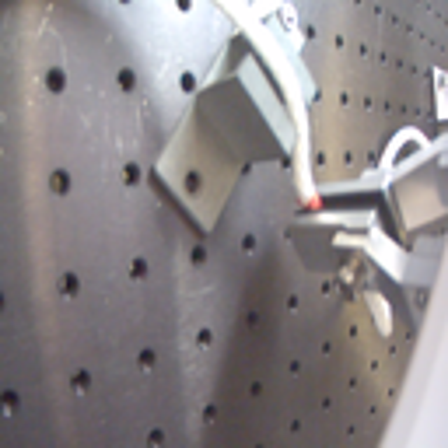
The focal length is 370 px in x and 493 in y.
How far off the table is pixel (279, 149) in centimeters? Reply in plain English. It's 2.6 cm up.
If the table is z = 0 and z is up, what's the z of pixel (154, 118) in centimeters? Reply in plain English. Its height is 0.0 cm.
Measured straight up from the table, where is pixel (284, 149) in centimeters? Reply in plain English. It's 2.7 cm up.
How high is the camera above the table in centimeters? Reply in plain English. It's 11.7 cm up.
